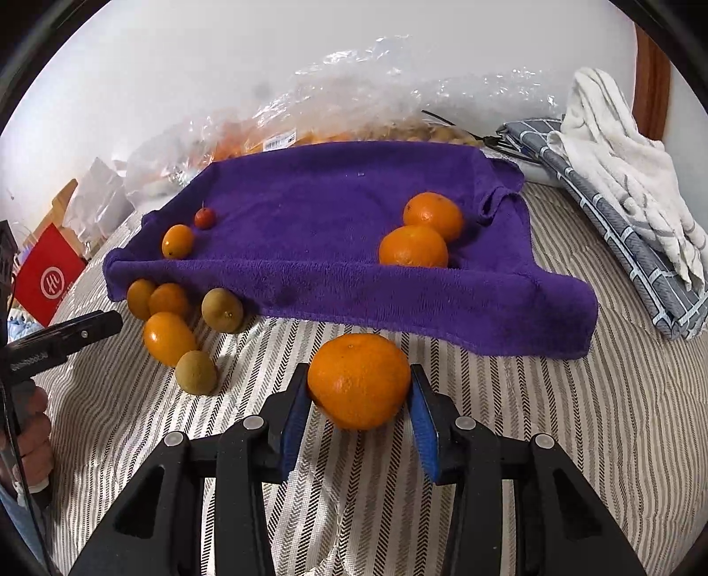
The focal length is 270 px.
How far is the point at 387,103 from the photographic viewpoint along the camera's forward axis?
0.291 m

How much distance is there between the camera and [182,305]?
15.8 centimetres

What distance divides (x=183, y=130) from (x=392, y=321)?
486 millimetres

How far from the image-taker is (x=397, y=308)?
0.137 metres

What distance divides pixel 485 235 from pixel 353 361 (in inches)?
5.20

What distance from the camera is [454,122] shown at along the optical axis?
11.58 inches

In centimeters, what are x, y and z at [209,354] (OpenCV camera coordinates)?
(-9.3, 3.3, 14.9)

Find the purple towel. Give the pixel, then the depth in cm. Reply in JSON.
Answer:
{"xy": [328, 248], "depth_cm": 19.4}

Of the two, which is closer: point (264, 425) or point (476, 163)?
point (264, 425)

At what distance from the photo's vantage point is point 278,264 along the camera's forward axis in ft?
0.450

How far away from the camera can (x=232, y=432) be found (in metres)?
0.069

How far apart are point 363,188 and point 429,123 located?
164 millimetres

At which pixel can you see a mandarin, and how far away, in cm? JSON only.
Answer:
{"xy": [359, 381], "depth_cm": 9.5}

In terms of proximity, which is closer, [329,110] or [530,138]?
[530,138]

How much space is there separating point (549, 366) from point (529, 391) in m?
0.022

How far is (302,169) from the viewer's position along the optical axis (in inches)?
11.14

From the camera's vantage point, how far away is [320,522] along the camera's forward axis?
0.087 m

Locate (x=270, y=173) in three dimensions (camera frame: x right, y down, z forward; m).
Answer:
(-0.106, -0.152, 0.287)

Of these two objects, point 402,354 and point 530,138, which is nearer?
point 402,354
